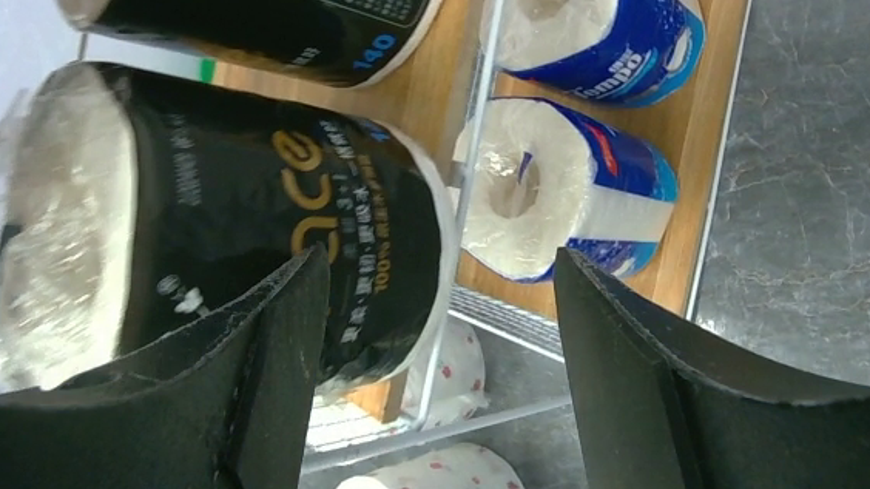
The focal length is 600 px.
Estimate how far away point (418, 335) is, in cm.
20.1
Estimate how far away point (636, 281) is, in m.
0.404
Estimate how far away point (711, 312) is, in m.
0.385
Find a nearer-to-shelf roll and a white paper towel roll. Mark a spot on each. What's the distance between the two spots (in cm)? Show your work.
Nearer-to-shelf roll: pixel (162, 192), depth ≈ 13.1 cm
White paper towel roll: pixel (600, 25), depth ≈ 32.2 cm
Offset across the image ≈ 16.7 cm
Depth offset = 32.2 - 13.1 = 19.1 cm
Total distance = √(offset across the image² + depth offset²) = √(16.7² + 19.1²) = 25.4 cm
